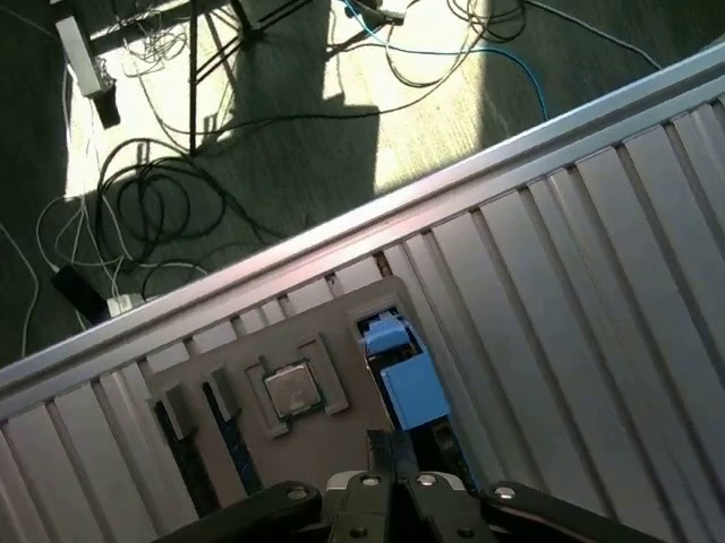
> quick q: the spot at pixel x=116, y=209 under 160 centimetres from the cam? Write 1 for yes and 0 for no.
1
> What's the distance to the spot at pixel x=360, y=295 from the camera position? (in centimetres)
33.3
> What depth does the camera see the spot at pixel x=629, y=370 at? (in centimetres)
33.5
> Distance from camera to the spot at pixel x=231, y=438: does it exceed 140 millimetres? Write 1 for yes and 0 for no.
1
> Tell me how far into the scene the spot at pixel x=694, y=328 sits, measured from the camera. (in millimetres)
334
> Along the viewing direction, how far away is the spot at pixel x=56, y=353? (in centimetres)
34.3
